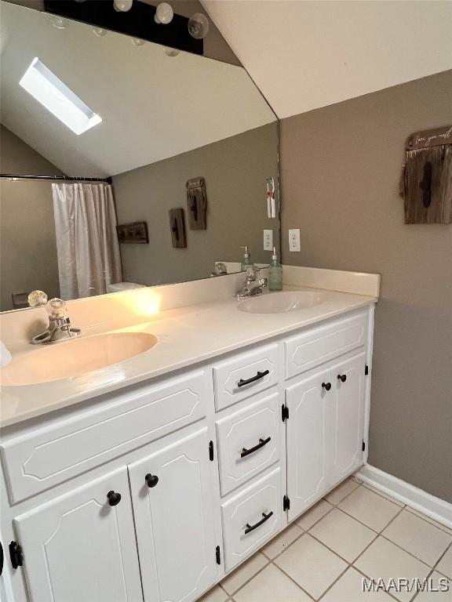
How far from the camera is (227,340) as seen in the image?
3.82ft

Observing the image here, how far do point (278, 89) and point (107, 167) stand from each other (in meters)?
0.89

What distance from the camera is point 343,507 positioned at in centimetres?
167

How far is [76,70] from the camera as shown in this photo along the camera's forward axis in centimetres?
127

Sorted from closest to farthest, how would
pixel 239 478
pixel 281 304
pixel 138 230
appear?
pixel 239 478
pixel 138 230
pixel 281 304

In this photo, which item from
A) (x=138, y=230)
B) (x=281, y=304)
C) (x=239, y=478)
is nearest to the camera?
(x=239, y=478)

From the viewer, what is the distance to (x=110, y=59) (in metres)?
1.34

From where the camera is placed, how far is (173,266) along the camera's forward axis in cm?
162

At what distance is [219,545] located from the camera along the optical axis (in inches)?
48.6

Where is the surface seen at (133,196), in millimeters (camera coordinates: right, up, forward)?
(-362, 411, 1462)

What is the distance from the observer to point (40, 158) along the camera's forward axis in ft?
3.99

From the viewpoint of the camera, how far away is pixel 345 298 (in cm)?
165

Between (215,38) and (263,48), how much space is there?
0.22 meters

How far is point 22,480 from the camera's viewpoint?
2.63 ft

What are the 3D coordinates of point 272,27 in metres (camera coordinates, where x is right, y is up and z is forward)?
(0.18, 1.07, 1.46)

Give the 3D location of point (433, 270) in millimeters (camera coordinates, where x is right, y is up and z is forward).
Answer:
(804, 120, 1443)

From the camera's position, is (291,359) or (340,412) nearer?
(291,359)

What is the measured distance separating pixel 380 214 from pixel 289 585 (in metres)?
1.46

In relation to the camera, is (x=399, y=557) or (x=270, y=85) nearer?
(x=399, y=557)

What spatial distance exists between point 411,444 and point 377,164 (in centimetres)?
122

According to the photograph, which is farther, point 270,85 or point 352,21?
point 270,85

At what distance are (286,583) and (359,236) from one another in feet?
4.56

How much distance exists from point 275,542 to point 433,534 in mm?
644
